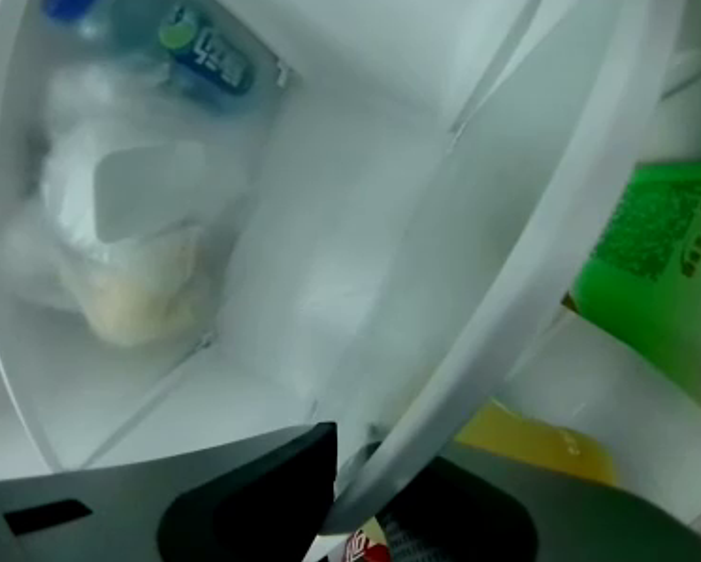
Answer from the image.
Need depth of the point at (108, 212) from the camera.
[a] 0.237 m
[b] 0.158 m
[b]

Say the depth of the point at (291, 170).
[a] 0.580 m
[b] 1.054 m
[c] 0.319 m
[c]

Estimate, in the real 3D scene, the distance from the point at (123, 214) to the point at (155, 270).
[a] 0.081 m
[b] 0.040 m
[a]

depth of the point at (123, 214)
[a] 0.308 m
[b] 0.172 m
[c] 0.980 m
[d] 0.549 m
[b]

What is the depth value of the point at (370, 46)?
[a] 0.167 m
[b] 0.358 m
[a]

Estimate the camera's range to the point at (155, 270).
[a] 0.150 m
[b] 0.240 m
[b]

What's the distance between the point at (291, 170) and the point at (259, 117)?
[a] 0.070 m
[b] 0.017 m
[c] 0.034 m
[a]

How far is the point at (259, 117) from me, looking through this camera?
[a] 0.601 m
[b] 0.127 m
[c] 0.276 m
[d] 1.309 m
[c]

